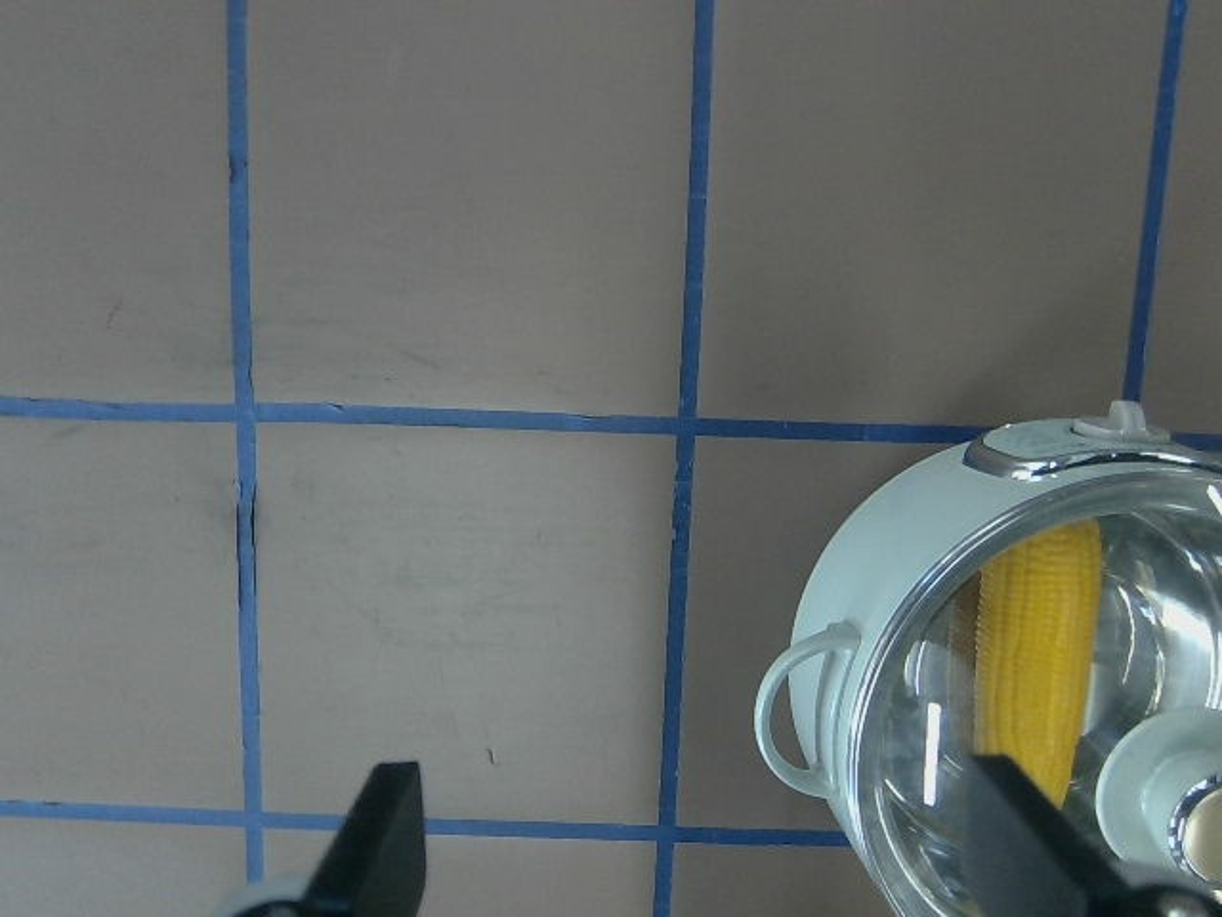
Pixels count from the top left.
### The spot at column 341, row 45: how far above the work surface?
about 0.0 centimetres

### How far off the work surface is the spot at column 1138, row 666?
about 3.8 centimetres

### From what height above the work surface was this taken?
about 47.6 centimetres

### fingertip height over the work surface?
about 32.5 centimetres

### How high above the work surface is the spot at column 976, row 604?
about 6.2 centimetres

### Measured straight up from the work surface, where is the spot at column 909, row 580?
about 12.5 centimetres

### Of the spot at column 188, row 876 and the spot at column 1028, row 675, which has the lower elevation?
the spot at column 188, row 876

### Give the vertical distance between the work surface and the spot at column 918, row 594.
about 13.2 centimetres

